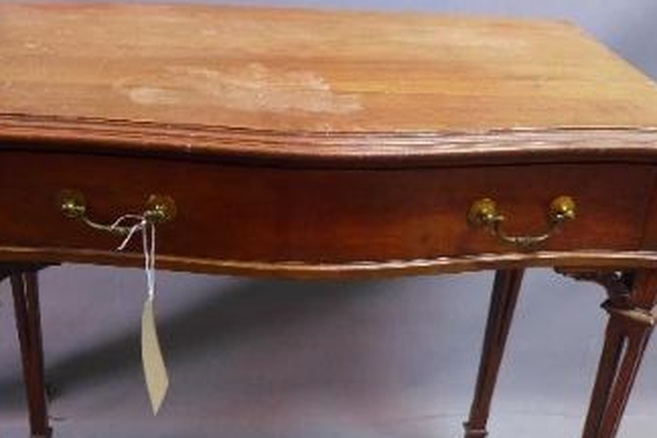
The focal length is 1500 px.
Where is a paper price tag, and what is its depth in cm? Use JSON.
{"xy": [153, 357], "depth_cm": 163.5}
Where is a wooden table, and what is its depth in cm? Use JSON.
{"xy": [288, 189], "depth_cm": 157.0}
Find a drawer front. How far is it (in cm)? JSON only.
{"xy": [301, 205], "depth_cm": 158.0}
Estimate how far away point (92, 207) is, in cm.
158.3
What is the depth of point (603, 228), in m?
1.642
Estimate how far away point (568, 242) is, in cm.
164.7
